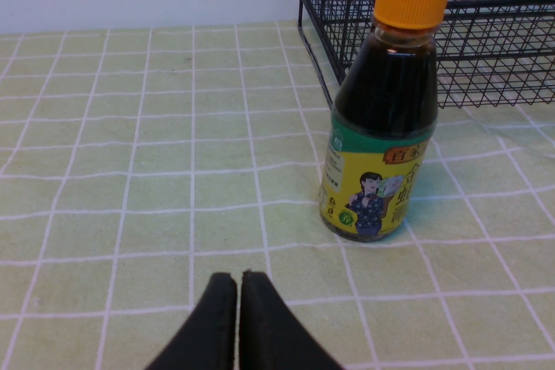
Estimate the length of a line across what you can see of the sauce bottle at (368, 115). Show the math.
True span ≈ 5.3 cm
Edges: (332, 110), (434, 125)
Apparent span = √((434 - 332)² + (125 - 110)²) = 103 px
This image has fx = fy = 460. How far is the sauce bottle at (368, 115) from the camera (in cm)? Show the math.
Depth = focal length × true span / apparent span = 460 × 5.3 / 103 = 23.7 cm
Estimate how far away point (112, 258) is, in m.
0.293
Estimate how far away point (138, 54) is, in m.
0.490
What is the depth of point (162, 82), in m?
0.450
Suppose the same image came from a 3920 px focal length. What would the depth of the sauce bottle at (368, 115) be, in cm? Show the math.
Depth = focal length × true span / apparent span = 3920 × 5.3 / 103 = 201.7 cm
